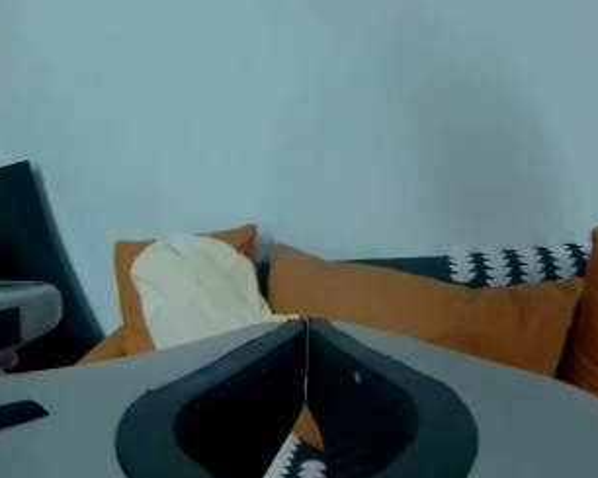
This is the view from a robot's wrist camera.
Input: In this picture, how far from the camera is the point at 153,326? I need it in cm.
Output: 57.5 centimeters
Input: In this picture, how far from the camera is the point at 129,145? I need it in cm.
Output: 69.6 centimeters
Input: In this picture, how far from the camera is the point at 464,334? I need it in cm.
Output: 37.2 centimeters
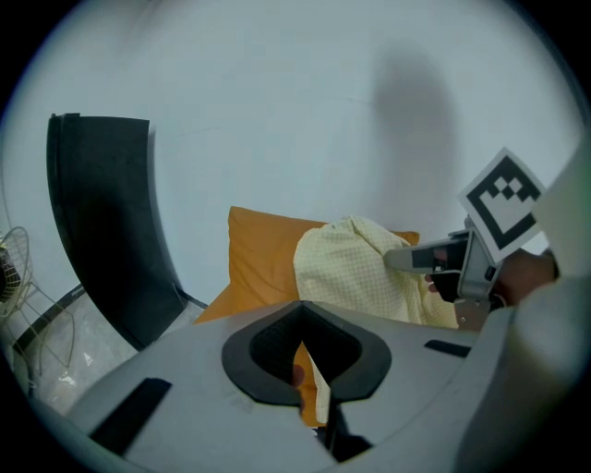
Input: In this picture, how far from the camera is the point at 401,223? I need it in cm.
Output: 28.4 centimeters
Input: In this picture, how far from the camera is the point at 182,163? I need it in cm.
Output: 35.9 centimeters
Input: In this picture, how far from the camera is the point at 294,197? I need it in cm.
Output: 32.3 centimeters
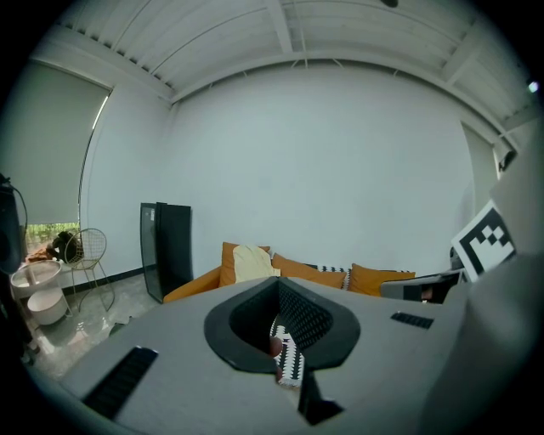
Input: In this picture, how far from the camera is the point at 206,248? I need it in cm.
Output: 122.5 centimeters
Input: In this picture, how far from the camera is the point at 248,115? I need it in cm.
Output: 110.5 centimeters
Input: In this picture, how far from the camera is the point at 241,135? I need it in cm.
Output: 112.2 centimeters
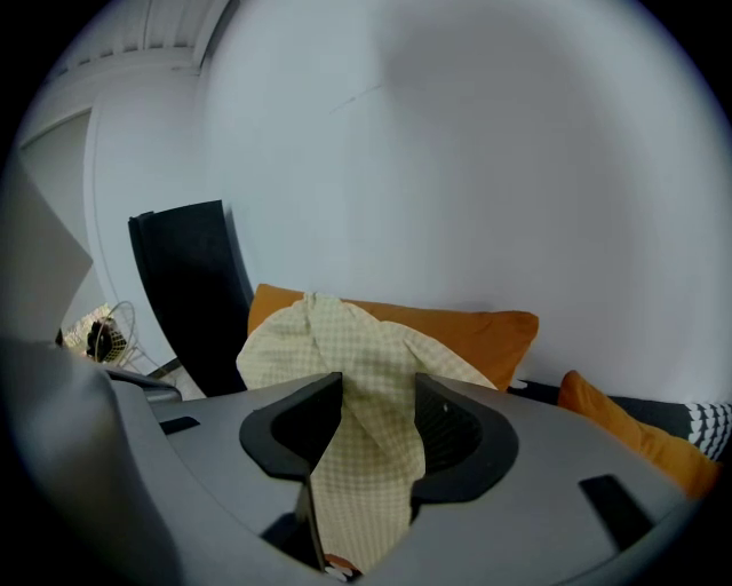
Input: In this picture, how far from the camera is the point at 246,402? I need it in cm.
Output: 5.6 centimeters
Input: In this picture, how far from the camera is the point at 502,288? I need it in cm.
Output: 14.8 centimeters
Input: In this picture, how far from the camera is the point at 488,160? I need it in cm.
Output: 11.5 centimeters
